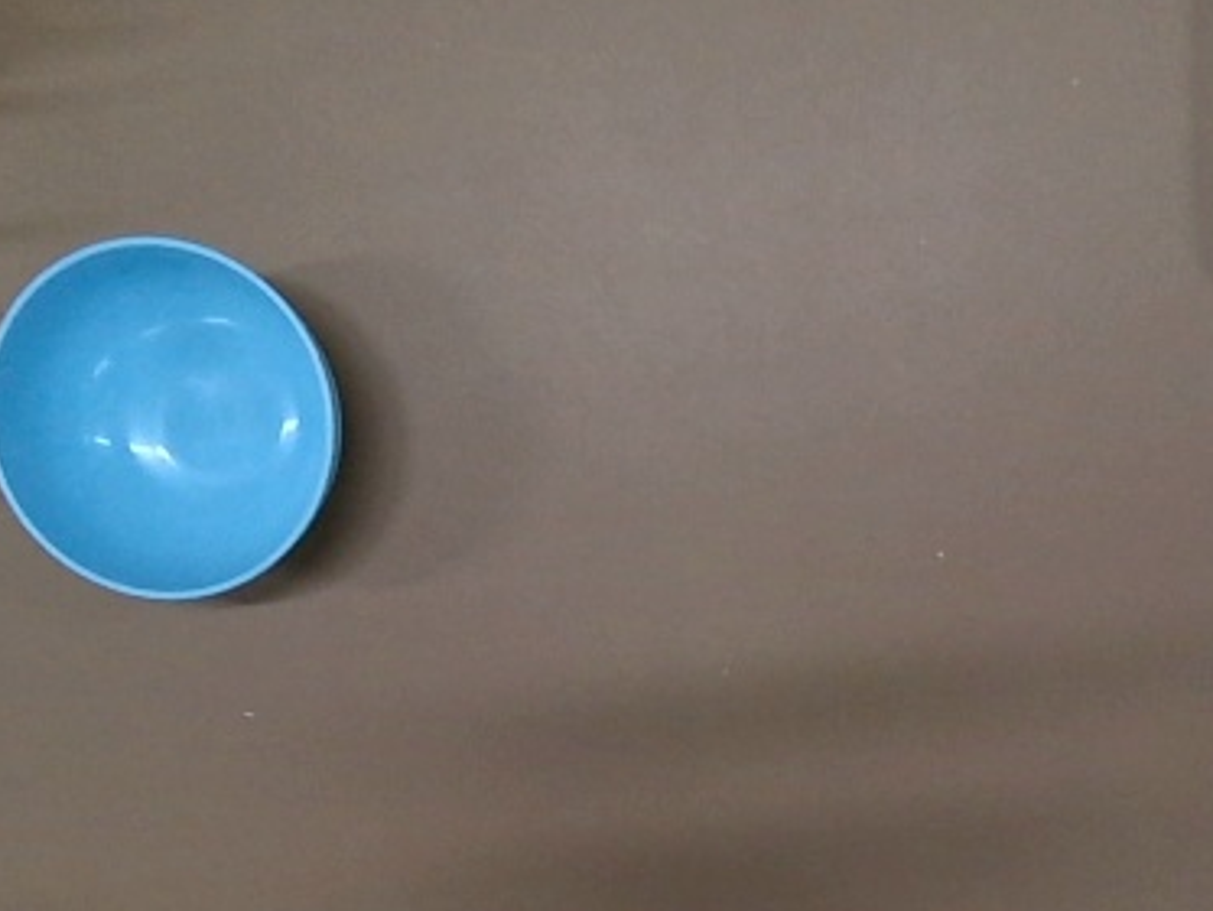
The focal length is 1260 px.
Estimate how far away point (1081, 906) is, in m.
0.542
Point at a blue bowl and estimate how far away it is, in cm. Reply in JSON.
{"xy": [160, 398], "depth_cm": 50.9}
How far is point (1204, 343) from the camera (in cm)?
50.4
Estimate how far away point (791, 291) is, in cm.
50.7
